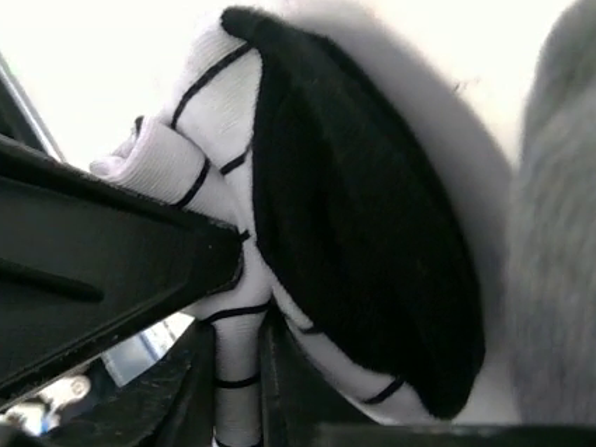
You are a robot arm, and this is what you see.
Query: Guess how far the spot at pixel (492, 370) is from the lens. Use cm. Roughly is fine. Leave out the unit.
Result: 9
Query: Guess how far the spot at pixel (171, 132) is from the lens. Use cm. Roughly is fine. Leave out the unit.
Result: 12
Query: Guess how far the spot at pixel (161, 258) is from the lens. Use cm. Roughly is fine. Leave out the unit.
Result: 12
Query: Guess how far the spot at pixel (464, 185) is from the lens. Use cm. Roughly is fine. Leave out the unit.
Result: 8
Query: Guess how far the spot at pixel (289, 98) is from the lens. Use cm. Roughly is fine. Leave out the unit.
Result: 9
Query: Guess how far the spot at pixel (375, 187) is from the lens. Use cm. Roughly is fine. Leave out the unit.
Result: 8
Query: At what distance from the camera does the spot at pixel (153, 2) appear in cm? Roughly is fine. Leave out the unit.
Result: 13
